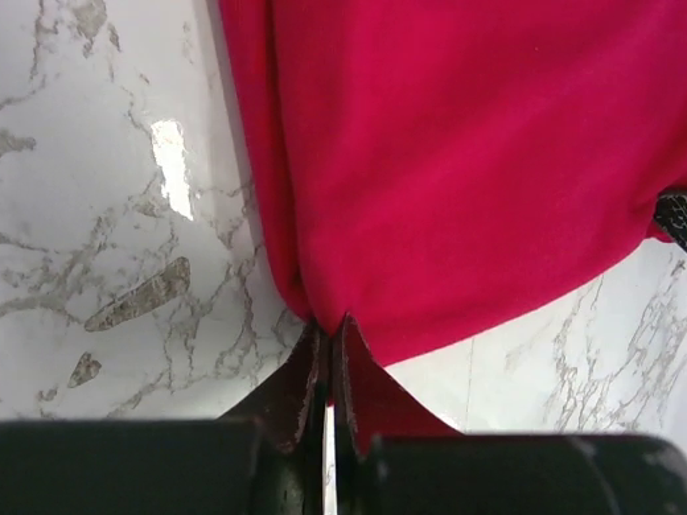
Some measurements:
Prompt: How far into the scene is the point at x=669, y=407, counting from the camera in meters?
Response: 0.351

Prompt: Depth order question: does the point at x=614, y=159 come after the point at x=348, y=214 going away from the camera?
Response: Yes

Prompt: Quick one: the point at x=106, y=182 or the point at x=354, y=300, which is farther out from the camera?
Response: point at x=354, y=300

Prompt: What is the depth value of the point at x=105, y=328 in meters?
Response: 0.117

Prompt: I'd like the distance from the camera to the point at x=299, y=15. (in meters)
Response: 0.116

